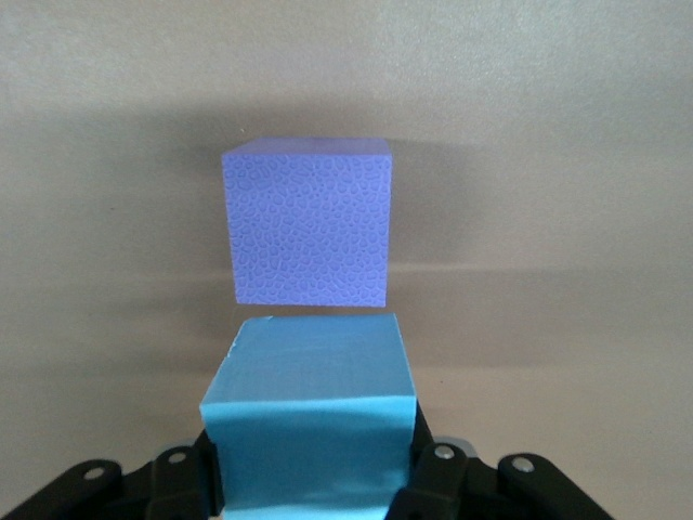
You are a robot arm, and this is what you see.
I want to know how far the purple block seen at column 309, row 221 is from the camera. [inches] Roughly is fine.
Answer: 6 inches
Tell me the distance from the viewpoint to the spot at pixel column 269, row 302. [inches] Roughly is fine.
Answer: 7 inches
Is the spot at pixel column 585, row 81 less than 4 inches from the camera? Reply YES or NO.
Answer: NO
How far back from the lens is the spot at pixel column 169, row 375? [inches] Roughly is fine.
Answer: 11 inches
How far into the scene is the blue block seen at column 313, row 390, counting from the camera? [inches] Roughly is fine.
Answer: 5 inches
depth of the spot at pixel column 311, row 346
[inches] Roughly is fine.
Answer: 6 inches
